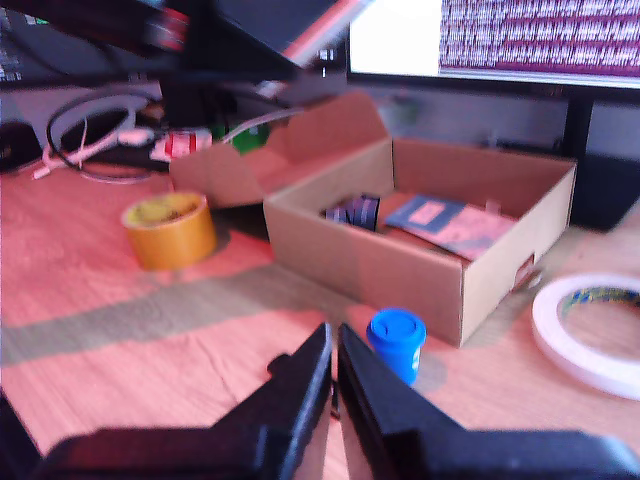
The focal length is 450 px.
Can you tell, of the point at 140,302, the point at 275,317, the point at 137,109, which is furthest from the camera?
the point at 137,109

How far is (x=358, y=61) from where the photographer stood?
23.88 inches

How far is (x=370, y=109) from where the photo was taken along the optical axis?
0.53m

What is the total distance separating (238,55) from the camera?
0.954 ft

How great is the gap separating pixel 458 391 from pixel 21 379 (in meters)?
0.32

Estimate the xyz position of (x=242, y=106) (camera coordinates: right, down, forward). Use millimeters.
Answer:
(-160, -256, 874)

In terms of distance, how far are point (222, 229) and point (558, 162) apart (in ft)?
1.17

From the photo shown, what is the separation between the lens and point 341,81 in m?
0.76

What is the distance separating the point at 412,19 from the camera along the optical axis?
526 millimetres

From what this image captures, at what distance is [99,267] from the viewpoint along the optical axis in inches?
19.09

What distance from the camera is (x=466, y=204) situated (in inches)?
19.74

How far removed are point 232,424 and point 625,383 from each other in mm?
276

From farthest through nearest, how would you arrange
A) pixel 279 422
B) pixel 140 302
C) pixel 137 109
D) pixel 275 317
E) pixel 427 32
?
pixel 137 109, pixel 427 32, pixel 140 302, pixel 275 317, pixel 279 422

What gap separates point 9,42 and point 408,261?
0.78 meters

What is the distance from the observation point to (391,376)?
9.7 centimetres

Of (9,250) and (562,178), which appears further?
(9,250)

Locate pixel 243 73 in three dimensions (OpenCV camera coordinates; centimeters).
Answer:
(-5.4, -10.9, 29.7)

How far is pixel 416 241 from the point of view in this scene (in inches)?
17.78

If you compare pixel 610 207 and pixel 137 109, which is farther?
pixel 137 109

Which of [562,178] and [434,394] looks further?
[562,178]

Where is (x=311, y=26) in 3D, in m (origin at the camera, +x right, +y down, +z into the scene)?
(-0.010, -0.142, 0.303)

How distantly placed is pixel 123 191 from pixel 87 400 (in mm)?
419

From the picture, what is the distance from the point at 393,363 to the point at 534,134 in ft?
1.49
